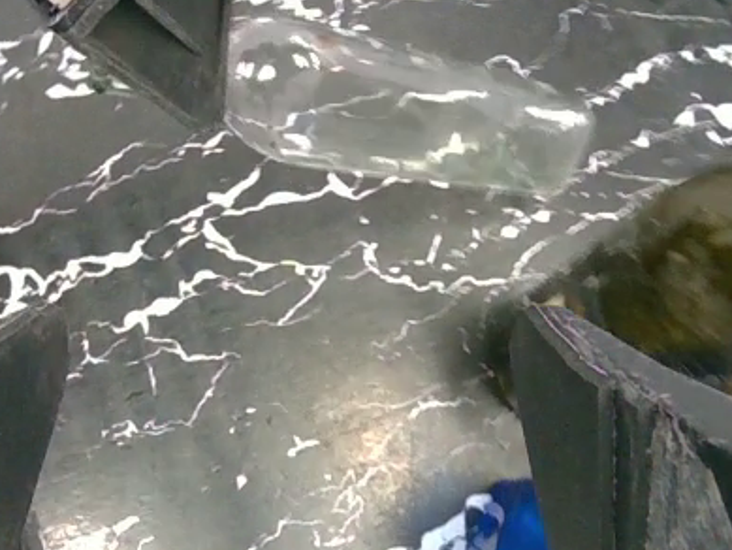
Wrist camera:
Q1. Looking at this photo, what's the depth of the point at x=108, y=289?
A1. 0.423 metres

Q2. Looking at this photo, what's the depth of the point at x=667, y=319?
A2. 0.268 metres

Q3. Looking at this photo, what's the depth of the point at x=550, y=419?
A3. 0.130 metres

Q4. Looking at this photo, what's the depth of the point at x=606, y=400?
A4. 0.105 metres

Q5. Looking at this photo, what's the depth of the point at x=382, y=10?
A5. 0.489 metres

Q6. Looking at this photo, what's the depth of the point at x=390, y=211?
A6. 0.456 metres

